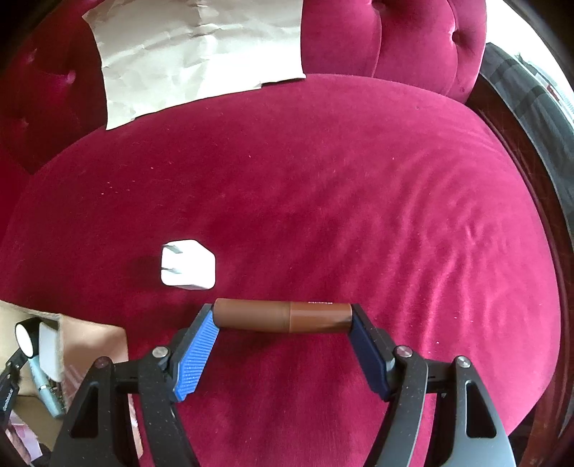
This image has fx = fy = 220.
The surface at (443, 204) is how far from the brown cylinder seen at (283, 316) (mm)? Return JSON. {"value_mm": 179}
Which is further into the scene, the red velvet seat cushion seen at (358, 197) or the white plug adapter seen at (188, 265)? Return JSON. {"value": "red velvet seat cushion"}
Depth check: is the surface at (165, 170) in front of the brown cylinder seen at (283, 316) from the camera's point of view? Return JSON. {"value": false}
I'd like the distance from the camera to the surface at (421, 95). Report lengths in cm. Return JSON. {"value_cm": 23.8}
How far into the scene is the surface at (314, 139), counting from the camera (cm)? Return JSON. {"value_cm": 18.7}
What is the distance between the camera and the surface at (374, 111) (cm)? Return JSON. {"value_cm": 20.7}
